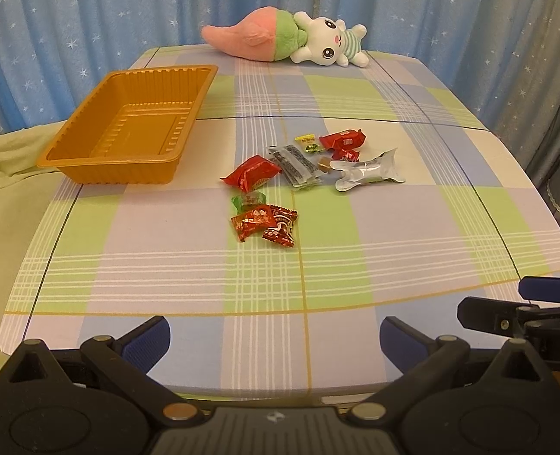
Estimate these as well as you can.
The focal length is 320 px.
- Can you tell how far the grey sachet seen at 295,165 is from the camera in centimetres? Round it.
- It's 41 centimeters away.
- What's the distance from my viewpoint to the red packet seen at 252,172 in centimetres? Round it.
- Roughly 39 centimeters from the viewpoint.
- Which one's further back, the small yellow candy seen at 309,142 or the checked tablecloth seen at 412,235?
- It would be the small yellow candy.
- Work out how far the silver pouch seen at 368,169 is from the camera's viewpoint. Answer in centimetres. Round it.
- Maybe 41 centimeters.
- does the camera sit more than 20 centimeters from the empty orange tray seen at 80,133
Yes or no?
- Yes
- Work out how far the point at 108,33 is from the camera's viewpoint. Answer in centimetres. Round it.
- Close to 75 centimeters.
